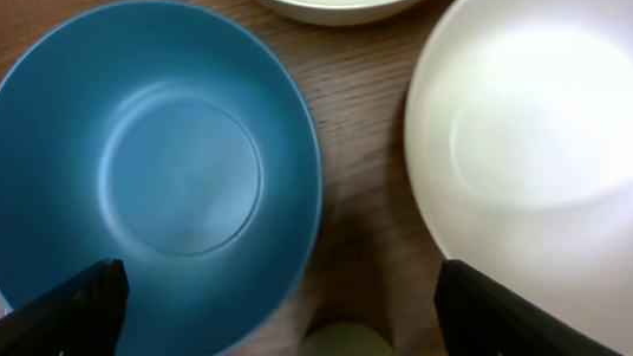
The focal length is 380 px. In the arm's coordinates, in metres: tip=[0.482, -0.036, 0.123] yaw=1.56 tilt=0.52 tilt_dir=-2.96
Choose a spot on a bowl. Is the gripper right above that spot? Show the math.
Bowl: at (145, 166)
Spot straight below the gripper: (295, 231)
Gap right in the picture ≈ -0.096 m
Gap up in the picture ≈ 0.030 m
Picture right, in the arm's axes = (cos(yaw), sin(yaw)) = (cos(1.56), sin(1.56)) = (0.011, 1.000)
Picture up, in the arm's axes = (-sin(yaw), cos(yaw)) = (-1.000, 0.011)
Move = gap right * picture right + gap up * picture up = -0.096 * (0.011, 1.000) + 0.030 * (-1.000, 0.011) = (-0.031, -0.096) m
Target = tip + move = (0.482, -0.036) + (-0.031, -0.096) = (0.451, -0.132) m
Distance to move = sqrt((-0.031)^2 + (-0.096)^2) = 0.101 m
Lined up (within 0.02 m)? 0.101 >= 0.02, so no
